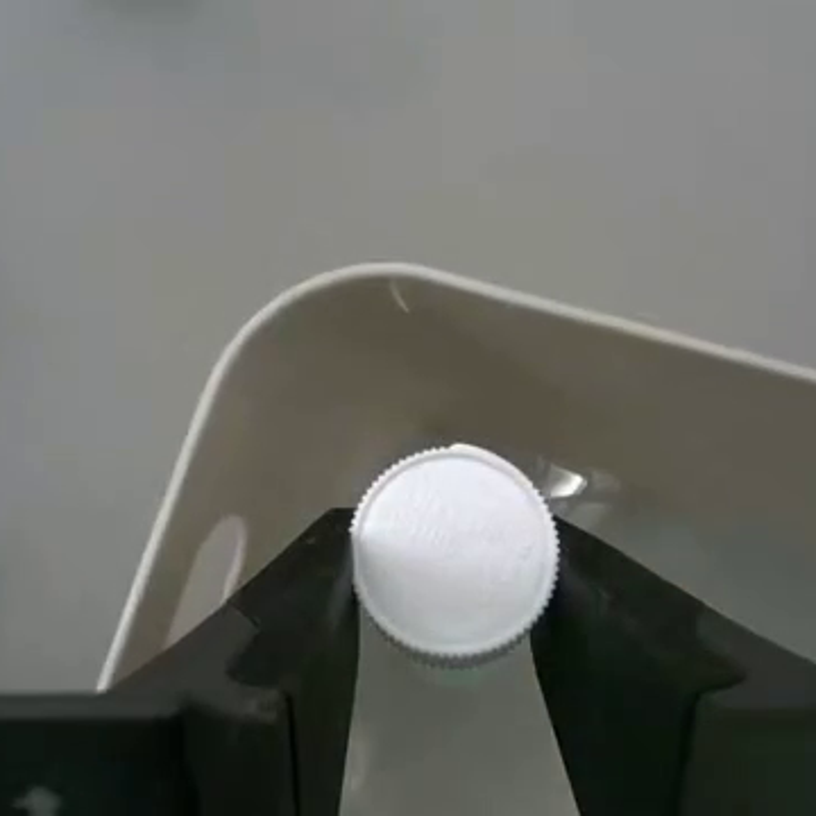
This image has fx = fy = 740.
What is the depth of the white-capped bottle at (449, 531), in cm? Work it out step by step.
Actual size ≈ 2.8 cm
Endpoints: (431, 449), (477, 655)
Apparent size = √((477 − 431)² + (655 − 449)²) = 211 px
Distance = focal length × actual size / apparent size = 740 × 2.8 / 211 = 9.8 cm
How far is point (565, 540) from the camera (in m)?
0.095
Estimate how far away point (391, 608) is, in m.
0.093
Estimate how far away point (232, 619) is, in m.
0.071
